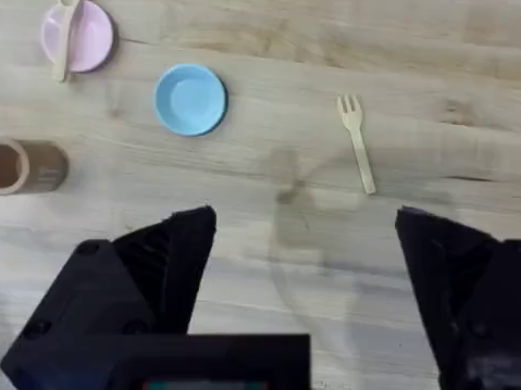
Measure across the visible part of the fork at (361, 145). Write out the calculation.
Physical size: about 10.7 cm
Edges: (345, 95), (375, 185)
Apparent size = sqrt((375 - 345)^2 + (185 - 95)^2) = 95 px
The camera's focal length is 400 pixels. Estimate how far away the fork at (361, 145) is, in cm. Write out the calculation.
Depth = focal length * physical size / apparent size = 400 * 10.7 / 95 = 45.1 cm
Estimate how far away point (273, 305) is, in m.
0.457
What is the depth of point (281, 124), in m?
0.449
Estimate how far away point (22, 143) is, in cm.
40.3
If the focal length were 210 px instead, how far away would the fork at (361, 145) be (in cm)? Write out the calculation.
Depth = focal length * physical size / apparent size = 210 * 10.7 / 95 = 23.7 cm
